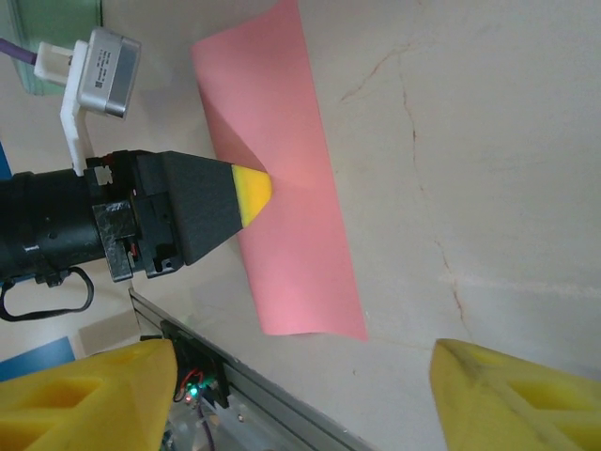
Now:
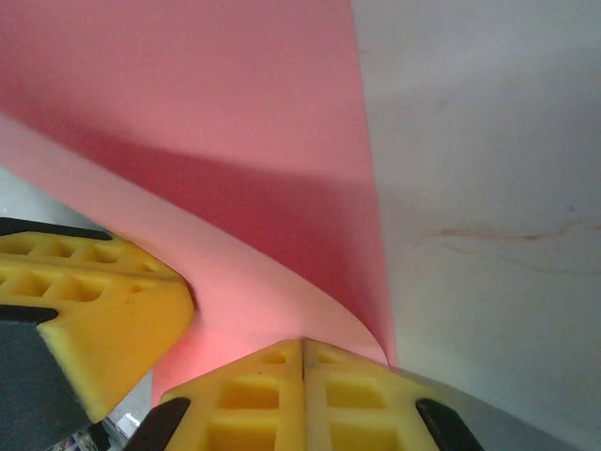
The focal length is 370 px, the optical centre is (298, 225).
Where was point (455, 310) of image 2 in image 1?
[353, 125]
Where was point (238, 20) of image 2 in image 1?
[280, 53]
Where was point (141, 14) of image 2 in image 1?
[252, 63]
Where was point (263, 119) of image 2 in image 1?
[290, 83]
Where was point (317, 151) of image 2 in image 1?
[306, 86]
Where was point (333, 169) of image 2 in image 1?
[311, 90]
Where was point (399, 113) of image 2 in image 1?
[323, 63]
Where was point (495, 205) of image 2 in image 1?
[351, 80]
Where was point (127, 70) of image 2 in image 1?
[247, 86]
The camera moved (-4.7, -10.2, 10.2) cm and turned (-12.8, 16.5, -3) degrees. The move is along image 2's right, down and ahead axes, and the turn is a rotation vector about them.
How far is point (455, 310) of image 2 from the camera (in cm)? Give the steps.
Same point in image 1: (353, 125)
Lens distortion: small
With the camera's turn undone = (353, 125) rotated by (12.8, -16.5, 3) degrees = (253, 29)
Shift in y = 29 − 310 = -281 px
Pixels from centre = 29 − 225 = -196 px
Depth = (focal length × move down − pixels from centre × move ahead) ÷ shift = (370 × (-10.2) − (-196) × 10.2) ÷ (-281) = (-3774 − (-1999.2)) ÷ (-281) = -1774.8 ÷ (-281) = 6.3 cm
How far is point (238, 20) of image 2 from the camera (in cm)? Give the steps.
Same point in image 1: (280, 53)
Lens distortion: small
With the camera's turn undone = (280, 53) rotated by (12.8, -16.5, 3) degrees = (170, -81)
Shift in y = -81 − 20 = -101 px
Pixels from centre = -81 − 225 = -306 px
Depth = (focal length × move down − pixels from centre × move ahead) ÷ shift = (370 × (-10.2) − (-306) × 10.2) ÷ (-101) = (-3774 − (-3121.2)) ÷ (-101) = -652.8 ÷ (-101) = 6.5 cm
